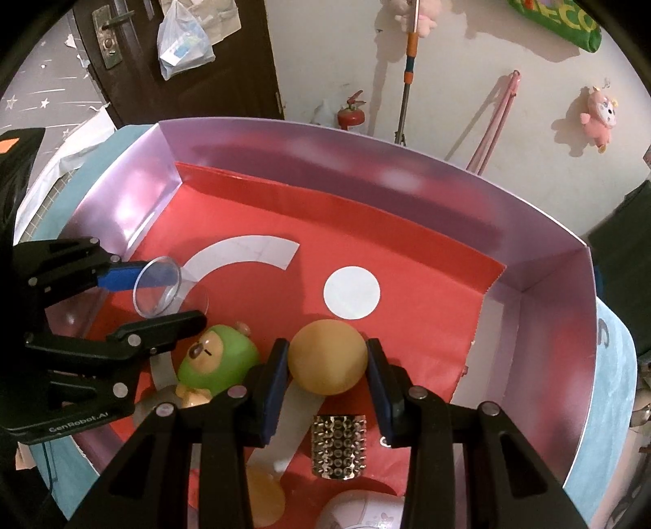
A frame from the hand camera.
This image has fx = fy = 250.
Q: Estimate the camera's range to the orange ball @ column 328, row 356. (Unit: centimeters)
A: 10.9
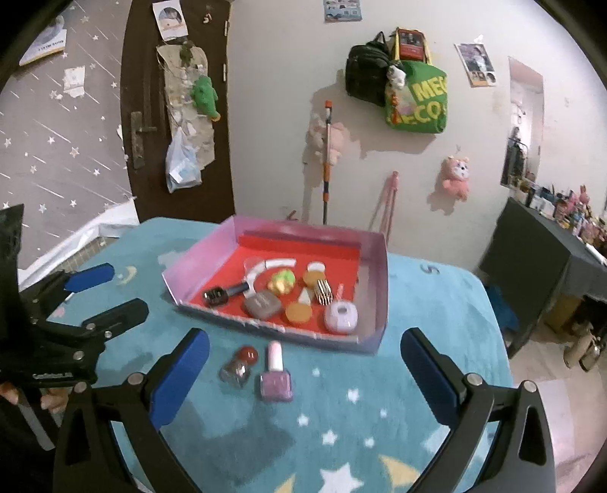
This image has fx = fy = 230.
Q: Estimate the camera's range to the flat orange disc @ column 299, row 311. (Unit: centimeters)
A: 32.3
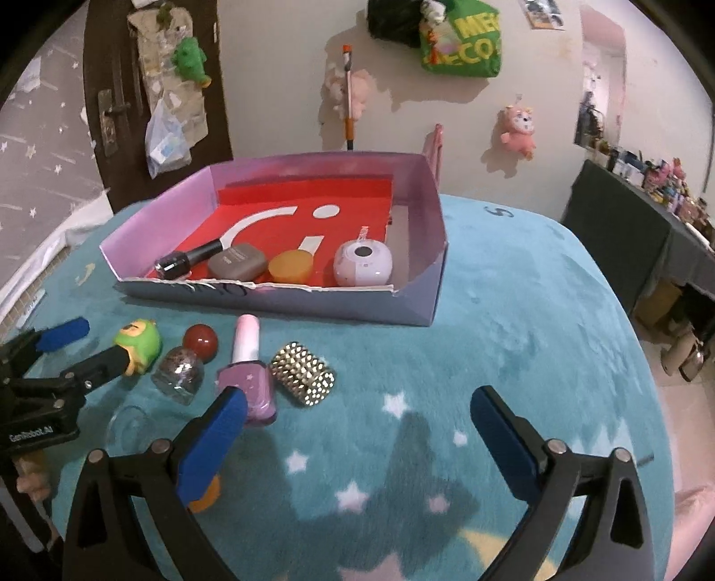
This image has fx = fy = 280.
Q: Estimate the camera's range to the purple polish bottle @ column 248, row 375. (Unit: centimeters)
A: 14.2
